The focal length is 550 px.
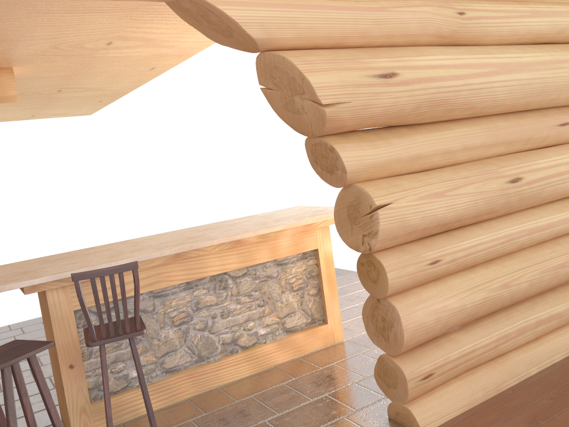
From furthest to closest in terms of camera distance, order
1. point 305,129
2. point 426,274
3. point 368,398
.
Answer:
point 368,398
point 426,274
point 305,129

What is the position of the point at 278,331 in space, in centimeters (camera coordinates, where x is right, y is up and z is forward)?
(-6, -108, 508)

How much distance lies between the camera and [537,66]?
4.10 metres

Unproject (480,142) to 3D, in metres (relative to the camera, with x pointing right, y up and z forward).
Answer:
(1.42, 0.51, 3.98)

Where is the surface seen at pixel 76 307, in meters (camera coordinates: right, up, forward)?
(-1.53, -0.69, 4.09)

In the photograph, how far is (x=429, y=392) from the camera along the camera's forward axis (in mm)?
3726

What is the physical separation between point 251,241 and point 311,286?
2.84 ft

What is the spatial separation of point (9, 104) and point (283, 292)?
5.05 m

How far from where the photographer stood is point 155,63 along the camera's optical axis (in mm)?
6115

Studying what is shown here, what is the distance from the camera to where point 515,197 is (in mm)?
4049

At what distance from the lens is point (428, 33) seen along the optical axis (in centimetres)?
368

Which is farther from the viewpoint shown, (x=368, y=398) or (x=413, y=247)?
(x=368, y=398)

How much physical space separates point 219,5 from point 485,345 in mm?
2894

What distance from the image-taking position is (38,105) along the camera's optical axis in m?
8.12

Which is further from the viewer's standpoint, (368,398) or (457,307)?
(368,398)

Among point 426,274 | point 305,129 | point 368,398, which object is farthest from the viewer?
point 368,398

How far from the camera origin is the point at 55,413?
3.71 m

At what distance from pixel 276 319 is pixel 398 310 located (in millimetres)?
1772

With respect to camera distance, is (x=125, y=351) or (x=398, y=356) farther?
(x=125, y=351)

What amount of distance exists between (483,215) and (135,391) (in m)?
2.96

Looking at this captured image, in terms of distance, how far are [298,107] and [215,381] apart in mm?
2577

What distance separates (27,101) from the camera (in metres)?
7.62

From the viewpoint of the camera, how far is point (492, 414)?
361 centimetres
